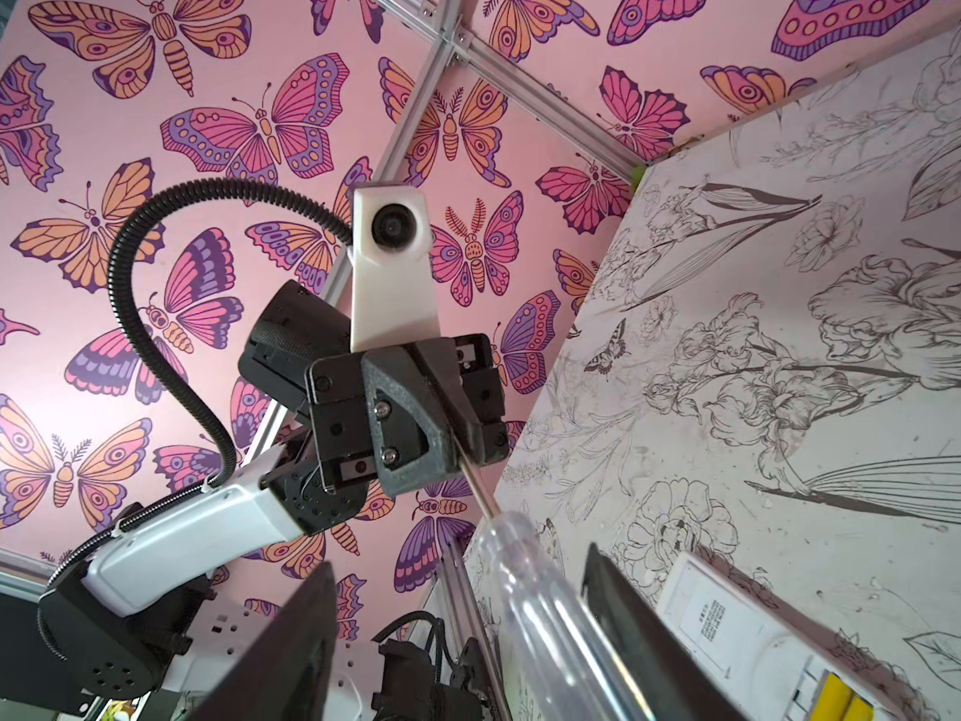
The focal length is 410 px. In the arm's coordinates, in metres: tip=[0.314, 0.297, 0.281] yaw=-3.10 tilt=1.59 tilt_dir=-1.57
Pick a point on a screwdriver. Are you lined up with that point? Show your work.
Screwdriver: pixel (551, 634)
Spot straight below the gripper: right of the image
Offset right in the image ≈ 0.018 m (measured parallel to the ground, though from here the point appears left of the landing spot)
Offset up in the image ≈ -0.019 m
Image right, in the arm's axes = (cos(yaw), sin(yaw)) = (cos(-3.10), sin(-3.10)) = (-0.999, -0.042)
Image up, in the arm's axes = (-sin(yaw), cos(yaw)) = (0.042, -0.999)
Move = offset right × image right + offset up × image up = 0.018 × (-0.999, -0.042) + (-0.019) × (0.042, -0.999) = (-0.019, 0.018) m
Target = tip + move = (0.314, 0.297) + (-0.019, 0.018) = (0.295, 0.315) m
Length of the move = √((-0.019)² + 0.018²) = 0.026 m
Lined up (within 0.02 m)? 0.026 ≥ 0.02, so no
